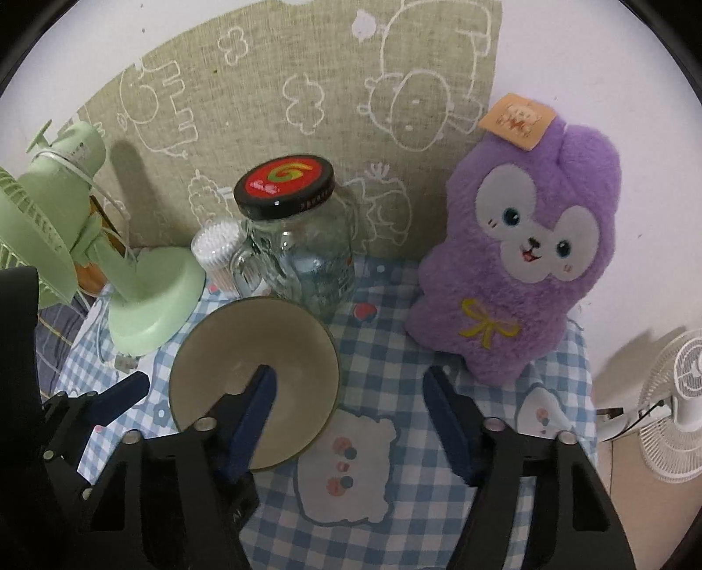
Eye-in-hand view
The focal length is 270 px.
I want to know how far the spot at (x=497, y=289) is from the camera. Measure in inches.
Approximately 6.0 inches.

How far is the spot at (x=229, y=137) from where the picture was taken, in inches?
Approximately 8.0 inches.

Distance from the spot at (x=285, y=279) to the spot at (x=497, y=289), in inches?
Approximately 5.9 inches.

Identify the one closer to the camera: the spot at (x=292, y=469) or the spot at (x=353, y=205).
The spot at (x=292, y=469).

